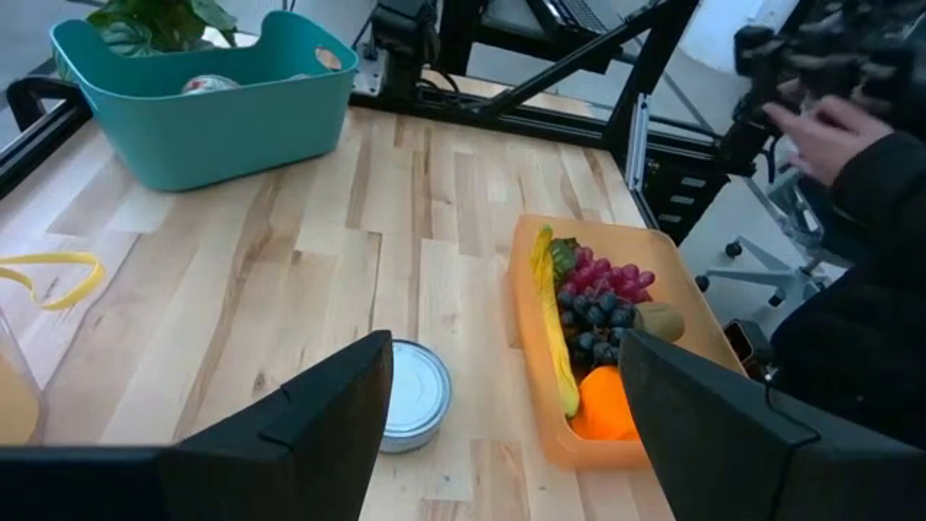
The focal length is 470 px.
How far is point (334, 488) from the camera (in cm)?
7.2
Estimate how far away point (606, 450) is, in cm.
35.7
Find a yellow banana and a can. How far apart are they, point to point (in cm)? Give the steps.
Yellow banana: at (541, 259), depth ≈ 45.6 cm
Can: at (420, 400), depth ≈ 35.9 cm
Offset across the image ≈ 15.4 cm
Depth offset = 45.6 - 35.9 = 9.7 cm
Distance = sqrt(offset across the image^2 + depth offset^2) = sqrt(15.4^2 + 9.7^2) = 18.2 cm
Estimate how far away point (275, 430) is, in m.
0.06
